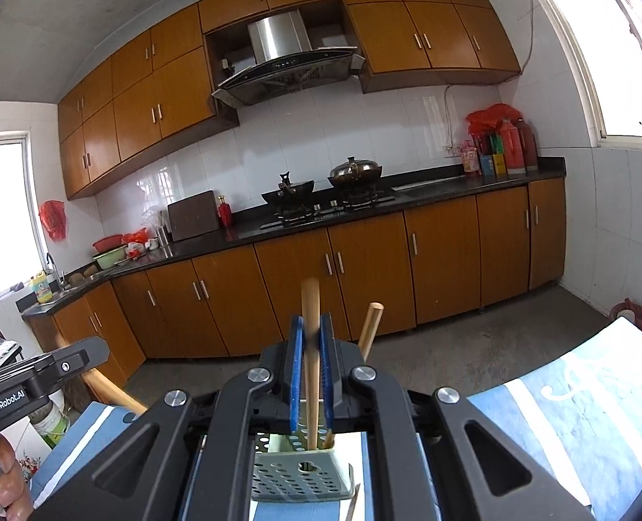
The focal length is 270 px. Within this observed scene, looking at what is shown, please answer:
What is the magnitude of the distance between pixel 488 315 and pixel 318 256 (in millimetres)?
1084

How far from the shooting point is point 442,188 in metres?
1.349

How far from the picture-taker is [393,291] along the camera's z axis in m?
1.362

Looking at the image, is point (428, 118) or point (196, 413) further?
point (428, 118)

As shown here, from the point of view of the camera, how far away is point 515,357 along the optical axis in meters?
1.000

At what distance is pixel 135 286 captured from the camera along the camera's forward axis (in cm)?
143.3

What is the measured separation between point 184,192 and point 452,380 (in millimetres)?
2097

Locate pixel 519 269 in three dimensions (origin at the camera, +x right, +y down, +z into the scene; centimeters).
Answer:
(118.4, 6.0, 128.7)

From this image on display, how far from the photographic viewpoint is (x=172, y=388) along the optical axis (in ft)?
4.442

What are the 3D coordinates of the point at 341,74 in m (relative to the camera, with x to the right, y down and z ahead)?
(0.145, -1.180, 1.423)

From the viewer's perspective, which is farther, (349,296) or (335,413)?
(349,296)

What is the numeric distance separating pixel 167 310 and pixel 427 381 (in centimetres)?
151.1

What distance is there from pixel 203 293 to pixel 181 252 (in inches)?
10.85

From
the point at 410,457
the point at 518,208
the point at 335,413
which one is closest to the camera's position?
the point at 410,457

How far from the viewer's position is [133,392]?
4.233ft

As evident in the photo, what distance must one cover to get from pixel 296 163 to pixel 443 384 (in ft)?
5.124

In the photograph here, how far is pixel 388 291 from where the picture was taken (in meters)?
1.365

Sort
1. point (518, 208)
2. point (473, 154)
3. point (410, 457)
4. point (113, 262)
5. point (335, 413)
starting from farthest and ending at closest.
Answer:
point (113, 262), point (473, 154), point (518, 208), point (335, 413), point (410, 457)

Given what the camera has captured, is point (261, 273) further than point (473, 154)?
No

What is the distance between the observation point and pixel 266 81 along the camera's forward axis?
4.149 ft

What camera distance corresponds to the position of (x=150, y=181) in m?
1.800

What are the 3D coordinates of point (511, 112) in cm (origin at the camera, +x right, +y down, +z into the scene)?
(132.1, -99.5, 129.5)

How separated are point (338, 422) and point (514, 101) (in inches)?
87.66
